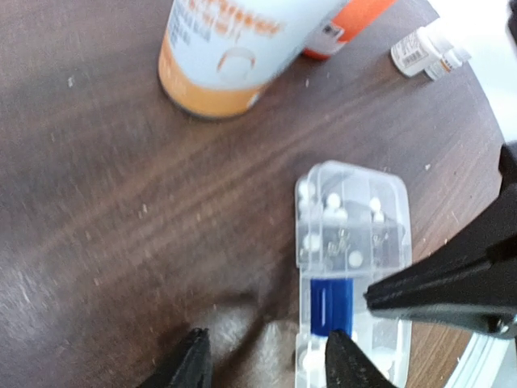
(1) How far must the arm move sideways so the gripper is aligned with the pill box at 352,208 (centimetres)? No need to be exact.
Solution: 4 cm to the right.
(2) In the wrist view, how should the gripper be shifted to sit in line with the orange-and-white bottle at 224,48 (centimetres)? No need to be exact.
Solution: 1 cm to the left / 10 cm up.
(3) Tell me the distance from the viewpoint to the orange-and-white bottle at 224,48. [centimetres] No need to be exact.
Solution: About 8 cm.
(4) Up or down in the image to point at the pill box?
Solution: Up.
